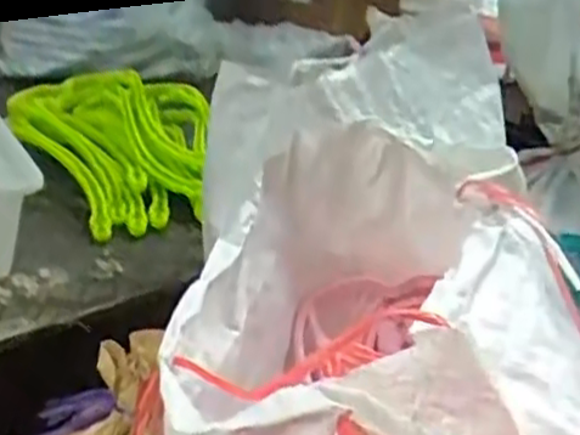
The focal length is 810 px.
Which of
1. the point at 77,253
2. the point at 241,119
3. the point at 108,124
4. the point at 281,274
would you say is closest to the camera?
the point at 281,274

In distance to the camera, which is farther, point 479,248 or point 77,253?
point 77,253

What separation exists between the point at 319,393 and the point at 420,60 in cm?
69.4

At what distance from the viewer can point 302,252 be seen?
75.0cm

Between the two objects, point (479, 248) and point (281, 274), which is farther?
point (281, 274)

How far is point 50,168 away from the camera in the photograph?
107.7 centimetres

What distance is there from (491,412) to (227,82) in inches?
21.59

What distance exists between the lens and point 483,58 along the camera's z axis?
1.041 meters

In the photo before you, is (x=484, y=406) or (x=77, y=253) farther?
(x=77, y=253)

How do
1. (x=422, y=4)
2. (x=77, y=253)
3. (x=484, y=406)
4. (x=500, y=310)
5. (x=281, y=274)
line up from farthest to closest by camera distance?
(x=422, y=4) > (x=77, y=253) > (x=281, y=274) > (x=500, y=310) > (x=484, y=406)

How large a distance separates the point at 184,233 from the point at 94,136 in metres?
0.214

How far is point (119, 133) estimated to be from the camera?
111.6cm

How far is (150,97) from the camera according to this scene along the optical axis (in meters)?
1.213

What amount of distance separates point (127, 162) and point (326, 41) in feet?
2.447

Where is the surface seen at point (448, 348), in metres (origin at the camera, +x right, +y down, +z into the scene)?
(0.068, 0.057, 0.347)

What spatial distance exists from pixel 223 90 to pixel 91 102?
0.368 meters

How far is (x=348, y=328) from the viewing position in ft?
2.447

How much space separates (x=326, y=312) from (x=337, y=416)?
376mm

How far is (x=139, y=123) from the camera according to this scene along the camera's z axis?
1137 millimetres

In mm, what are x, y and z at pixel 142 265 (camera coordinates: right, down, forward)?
(-164, 54, 907)

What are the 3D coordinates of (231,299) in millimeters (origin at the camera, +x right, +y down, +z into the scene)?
(-41, 58, 572)

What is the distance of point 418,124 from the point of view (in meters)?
0.956

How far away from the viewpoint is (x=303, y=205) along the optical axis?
725mm
